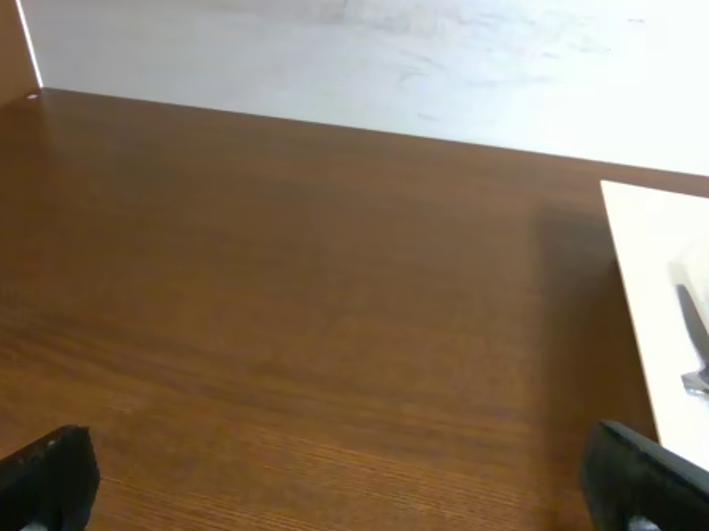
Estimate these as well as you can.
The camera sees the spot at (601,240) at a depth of 46 cm.
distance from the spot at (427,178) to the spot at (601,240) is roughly 17 cm
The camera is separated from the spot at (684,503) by 7 cm.
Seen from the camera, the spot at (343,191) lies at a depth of 49 cm.
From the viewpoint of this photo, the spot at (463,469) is 27 cm away.
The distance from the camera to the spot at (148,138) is 56 cm.
